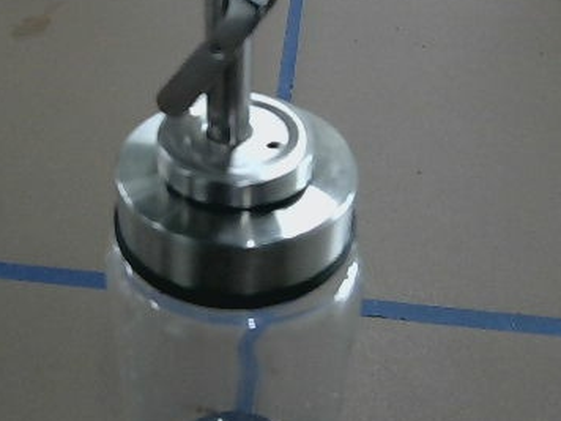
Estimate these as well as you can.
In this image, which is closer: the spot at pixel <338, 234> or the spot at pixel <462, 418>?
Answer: The spot at pixel <338, 234>
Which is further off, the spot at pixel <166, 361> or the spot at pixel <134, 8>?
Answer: The spot at pixel <134, 8>
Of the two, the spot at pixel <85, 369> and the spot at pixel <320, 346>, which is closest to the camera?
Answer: The spot at pixel <320, 346>
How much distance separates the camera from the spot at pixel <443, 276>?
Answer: Approx. 35.9 cm
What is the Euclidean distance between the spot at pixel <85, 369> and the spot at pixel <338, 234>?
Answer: Approx. 19.5 cm
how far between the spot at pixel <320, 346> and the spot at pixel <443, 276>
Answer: Approx. 20.8 cm
